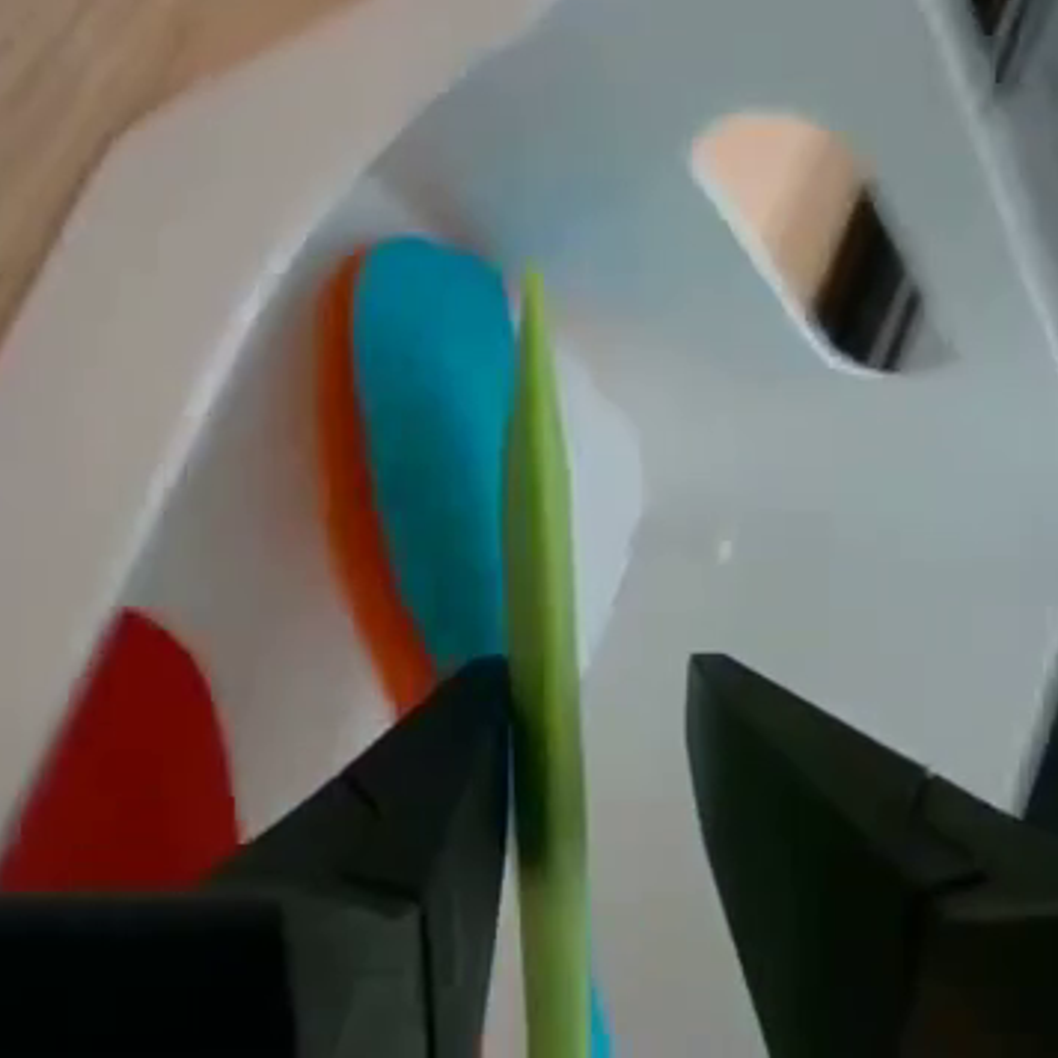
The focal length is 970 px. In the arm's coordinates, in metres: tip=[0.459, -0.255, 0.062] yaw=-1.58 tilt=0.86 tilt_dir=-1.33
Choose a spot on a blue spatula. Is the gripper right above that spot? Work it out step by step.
Blue spatula: at (441, 435)
Where the gripper would land: (304, 615)
Offset right in the image ≈ 0.010 m
Offset up in the image ≈ 0.028 m
Image right, in the arm's axes = (cos(yaw), sin(yaw)) = (cos(-1.58), sin(-1.58)) = (-0.009, -1.000)
Image up, in the arm's axes = (-sin(yaw), cos(yaw)) = (1.000, -0.009)
Move = offset right · image right + offset up · image up = 0.010 · (-0.009, -1.000) + 0.028 · (1.000, -0.009) = (0.028, -0.010) m
New position = tip + move = (0.459, -0.255) + (0.028, -0.010) = (0.487, -0.265) m
Distance to move = √(0.028² + (-0.010)²) = 0.030 m
Lined up (within 0.02 m)? 0.030 ≥ 0.02, so no
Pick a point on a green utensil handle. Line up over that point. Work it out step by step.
Green utensil handle: at (542, 586)
Where the gripper would land: (304, 615)
Offset right in the image ≈ -0.007 m, after correcting for the viewing angle (in raw pixels, the point is right of the landing spot)
Offset up in the image ≈ 0.014 m
Image right, in the arm's axes = (cos(yaw), sin(yaw)) = (cos(-1.58), sin(-1.58)) = (-0.009, -1.000)
Image up, in the arm's axes = (-sin(yaw), cos(yaw)) = (1.000, -0.009)
Move = offset right · image right + offset up · image up = -0.007 · (-0.009, -1.000) + 0.014 · (1.000, -0.009) = (0.014, 0.007) m
New position = tip + move = (0.459, -0.255) + (0.014, 0.007) = (0.473, -0.248) m
Distance to move = √(0.014² + 0.007²) = 0.016 m
Lined up to begin with (within 0.02 m)? 0.016 < 0.02, so yes
